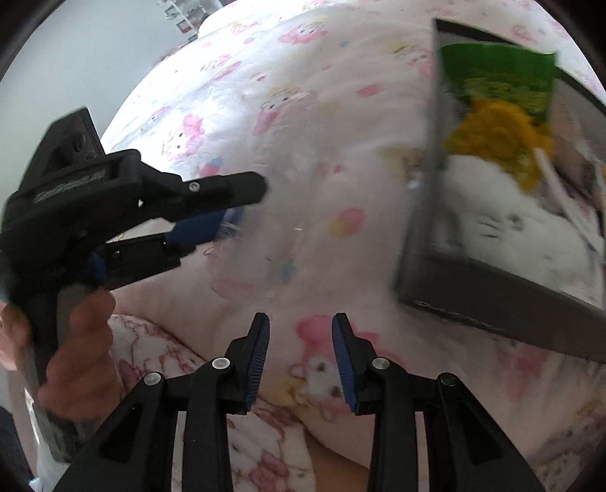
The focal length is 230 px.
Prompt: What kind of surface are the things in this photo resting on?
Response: Pale pink patterned bedding

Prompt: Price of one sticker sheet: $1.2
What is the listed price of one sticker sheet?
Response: $1.2

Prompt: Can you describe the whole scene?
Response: A hand on the left holds a black gripper device with blue inside its jaws, and another pair of black gripper jaws shows at the bottom edge. Beneath them is pale pink bedding printed with cartoon characters. On the right, a dark open box holds a white plush-like item with a face, something yellow-orange and a green packet.

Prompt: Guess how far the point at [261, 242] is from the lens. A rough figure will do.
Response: 7 inches.

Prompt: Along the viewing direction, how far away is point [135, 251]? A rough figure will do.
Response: 5 inches.

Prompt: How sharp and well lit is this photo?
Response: It is somewhat soft and blurry, with fairly dim indoor light and dark corners.

